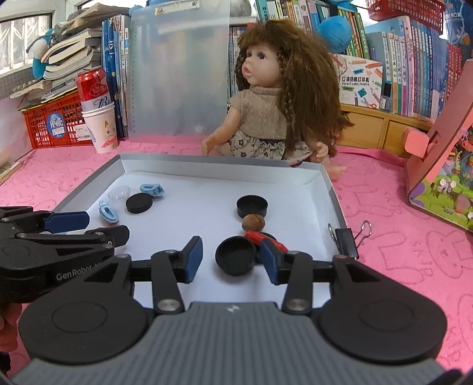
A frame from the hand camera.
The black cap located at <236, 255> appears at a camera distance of 179 mm.
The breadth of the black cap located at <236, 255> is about 33 mm.
